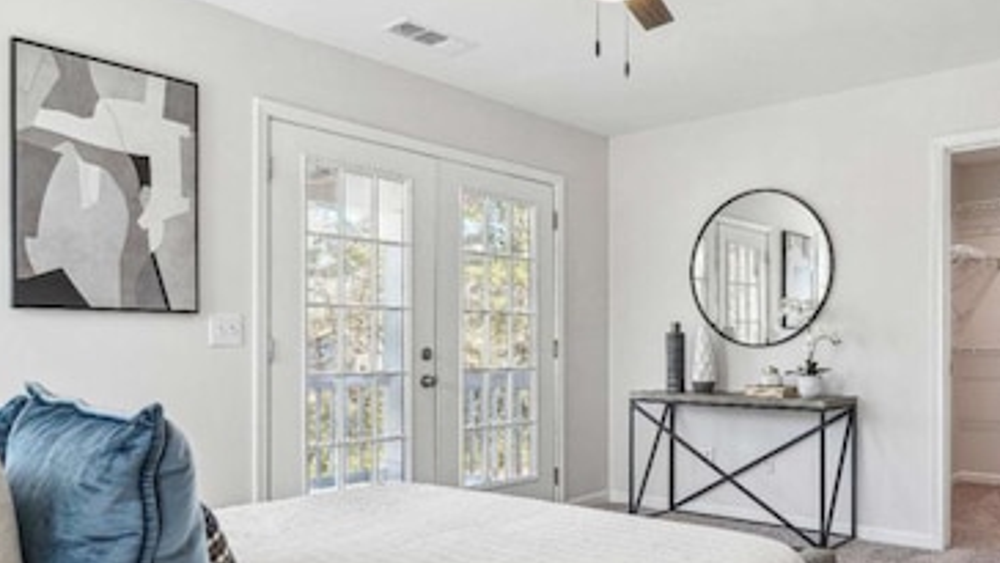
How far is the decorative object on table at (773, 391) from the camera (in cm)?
469.1
